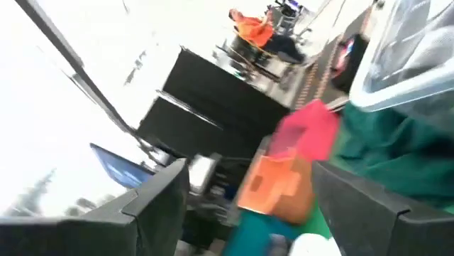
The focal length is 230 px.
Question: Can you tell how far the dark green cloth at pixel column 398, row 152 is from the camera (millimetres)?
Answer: 259 millimeters

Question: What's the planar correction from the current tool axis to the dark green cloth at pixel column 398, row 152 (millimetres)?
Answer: 182 millimeters right, 59 millimeters down

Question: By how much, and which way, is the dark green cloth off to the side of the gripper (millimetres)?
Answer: 182 millimeters right

